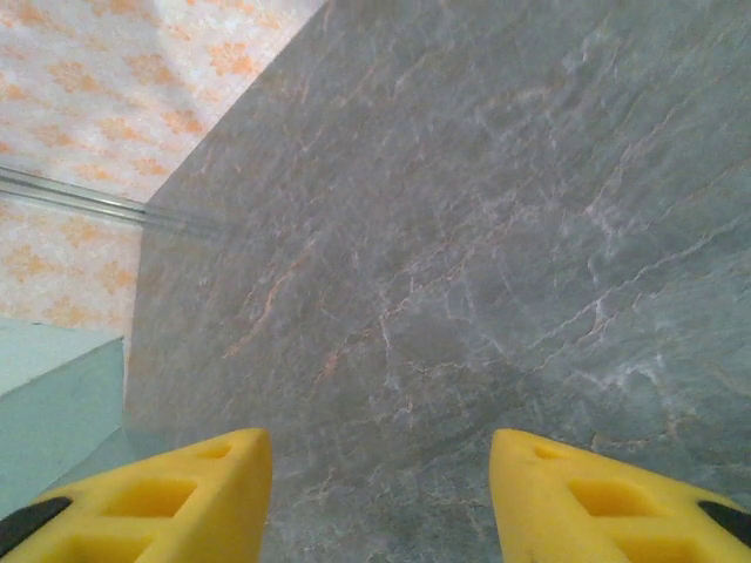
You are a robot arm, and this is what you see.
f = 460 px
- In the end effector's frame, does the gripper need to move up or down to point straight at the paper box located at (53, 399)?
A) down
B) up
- A
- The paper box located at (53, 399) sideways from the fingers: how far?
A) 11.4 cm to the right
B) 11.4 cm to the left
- B
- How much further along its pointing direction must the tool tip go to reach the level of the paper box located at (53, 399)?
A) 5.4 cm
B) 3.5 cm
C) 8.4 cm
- A
